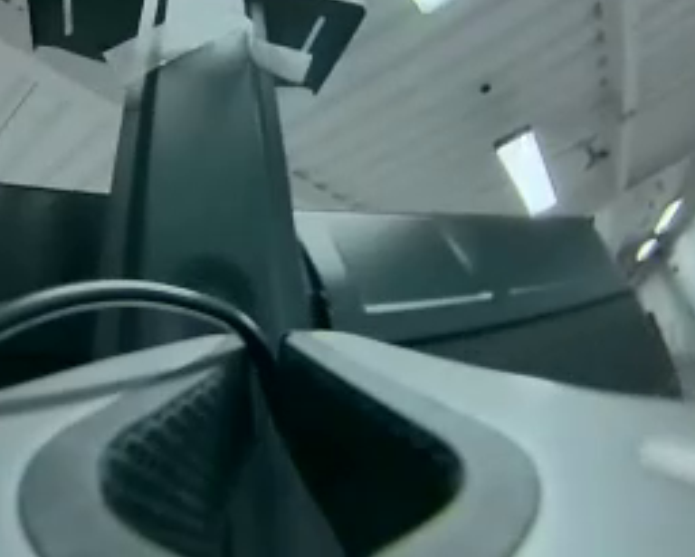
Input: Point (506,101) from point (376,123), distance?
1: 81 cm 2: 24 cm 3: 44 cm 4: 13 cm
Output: 1
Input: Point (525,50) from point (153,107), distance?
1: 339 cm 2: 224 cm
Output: 2
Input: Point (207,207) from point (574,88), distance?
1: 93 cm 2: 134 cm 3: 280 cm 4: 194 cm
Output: 3
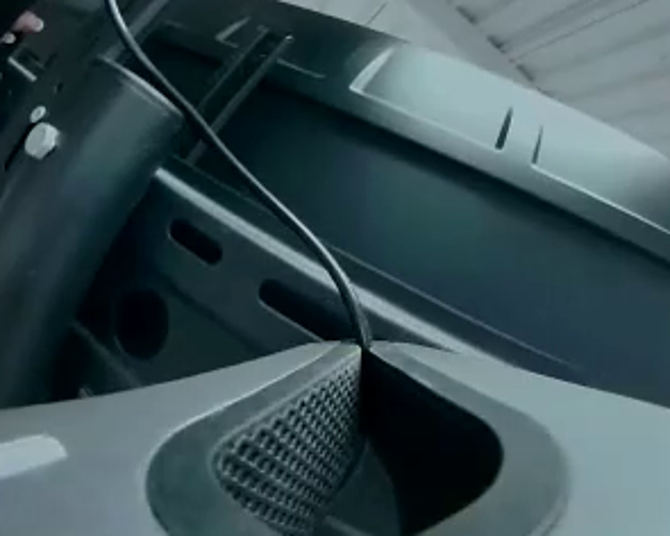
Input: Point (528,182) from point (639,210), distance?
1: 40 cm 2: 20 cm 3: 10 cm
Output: 3
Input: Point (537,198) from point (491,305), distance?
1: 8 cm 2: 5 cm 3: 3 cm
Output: 1
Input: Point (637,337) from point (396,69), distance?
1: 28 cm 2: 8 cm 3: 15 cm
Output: 1
